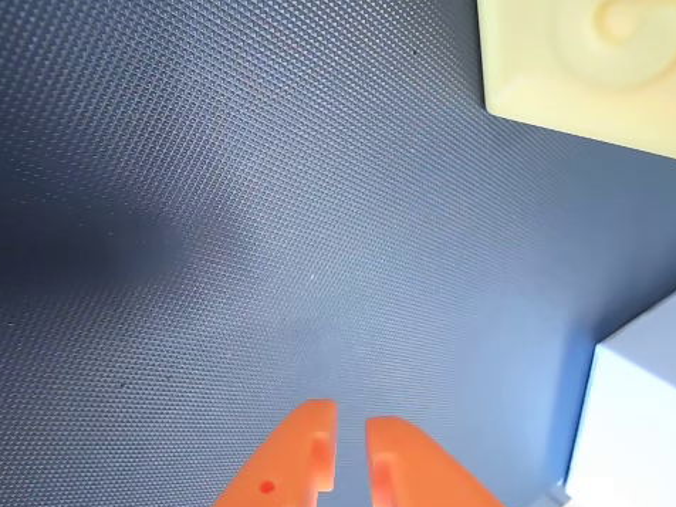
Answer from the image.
Q1. how far away is point (x=10, y=435) from the camera in this shot
Roughly is fine.
A1. 14cm

Q2. Give me the direct distance from point (x=546, y=301) to point (x=399, y=330). Roughly is fine.
A2. 10cm

Q3. Of point (x=546, y=301) and point (x=435, y=327), which is a longer way from the camera?
A3. point (x=546, y=301)

